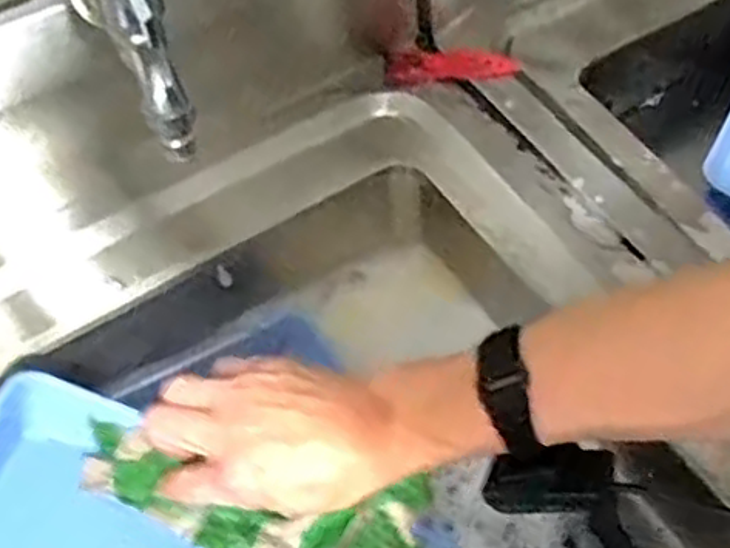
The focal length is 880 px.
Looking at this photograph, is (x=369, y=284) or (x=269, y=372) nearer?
(x=269, y=372)

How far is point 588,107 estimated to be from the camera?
2.326 feet

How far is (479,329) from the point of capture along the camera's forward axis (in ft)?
2.381

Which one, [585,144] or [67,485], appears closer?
[67,485]

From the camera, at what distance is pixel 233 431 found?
0.482 m

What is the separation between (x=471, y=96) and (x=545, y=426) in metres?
0.364

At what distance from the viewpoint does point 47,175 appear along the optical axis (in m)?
0.662

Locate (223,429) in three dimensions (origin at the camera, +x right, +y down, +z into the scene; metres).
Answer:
(-0.074, 0.084, 0.484)

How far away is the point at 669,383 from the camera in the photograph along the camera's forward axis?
0.367 meters

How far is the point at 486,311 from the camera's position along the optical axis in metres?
0.720

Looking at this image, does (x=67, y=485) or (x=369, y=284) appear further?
(x=369, y=284)

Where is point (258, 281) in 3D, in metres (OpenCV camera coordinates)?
(-0.080, 0.010, 0.737)

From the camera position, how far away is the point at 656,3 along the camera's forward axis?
2.674 feet

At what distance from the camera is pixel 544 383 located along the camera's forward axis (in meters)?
0.406

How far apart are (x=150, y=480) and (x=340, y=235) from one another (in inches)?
10.56

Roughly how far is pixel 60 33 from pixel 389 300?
0.285m

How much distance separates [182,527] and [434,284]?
29.9 cm

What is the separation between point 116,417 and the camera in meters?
0.550

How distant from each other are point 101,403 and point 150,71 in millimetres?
201

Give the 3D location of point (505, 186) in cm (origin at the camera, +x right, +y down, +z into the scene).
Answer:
(10.5, -6.4, 66.4)

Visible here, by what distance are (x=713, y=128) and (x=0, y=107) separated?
569mm
